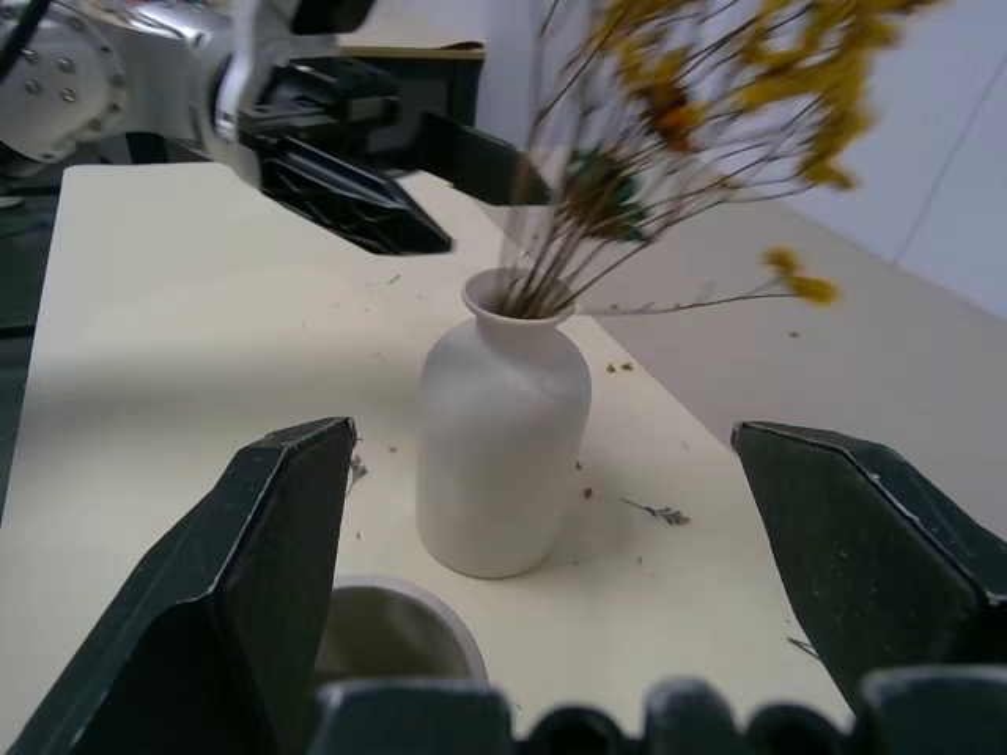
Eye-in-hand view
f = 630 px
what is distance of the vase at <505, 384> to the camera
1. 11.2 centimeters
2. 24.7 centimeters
2. 24.7 centimeters
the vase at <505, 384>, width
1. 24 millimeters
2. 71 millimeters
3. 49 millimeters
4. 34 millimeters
2. 71 millimeters
